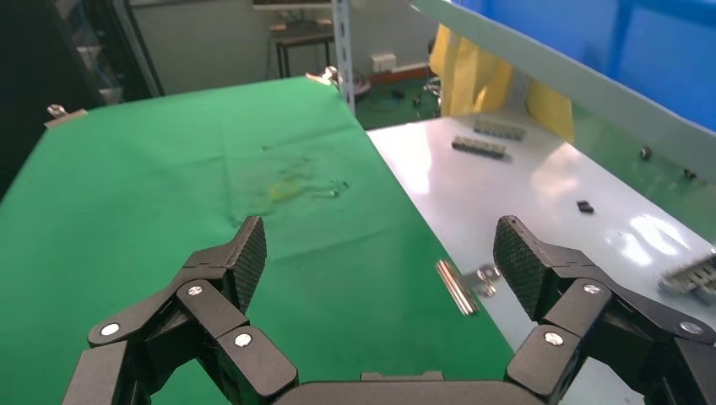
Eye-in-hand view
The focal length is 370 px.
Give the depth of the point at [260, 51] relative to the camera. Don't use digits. One thousand four hundred fourteen millimetres
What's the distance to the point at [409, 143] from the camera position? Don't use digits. Five hundred sixty-nine millimetres
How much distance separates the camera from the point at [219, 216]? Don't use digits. Four hundred thirty-six millimetres
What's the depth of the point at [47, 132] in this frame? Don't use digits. Five hundred ninety-two millimetres
